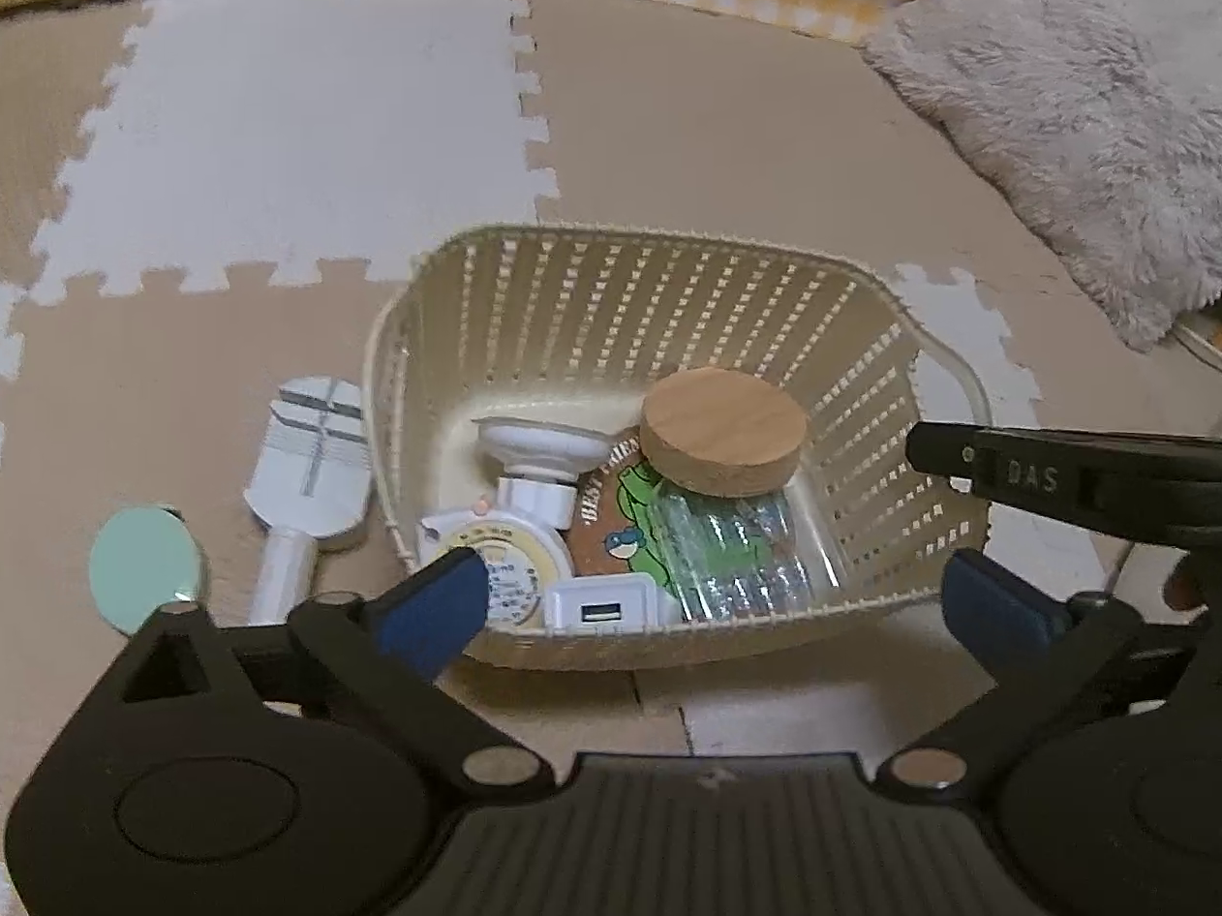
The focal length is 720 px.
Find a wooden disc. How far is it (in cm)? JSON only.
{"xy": [724, 428], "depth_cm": 28.8}
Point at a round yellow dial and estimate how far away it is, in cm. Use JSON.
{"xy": [514, 568], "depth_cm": 23.5}
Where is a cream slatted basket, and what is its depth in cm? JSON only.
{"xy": [640, 239], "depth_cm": 25.2}
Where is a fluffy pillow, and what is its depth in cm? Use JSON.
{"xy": [1134, 70], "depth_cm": 43.6}
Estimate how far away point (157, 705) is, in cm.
5.7
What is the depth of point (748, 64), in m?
0.523
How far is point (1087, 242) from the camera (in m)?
0.509
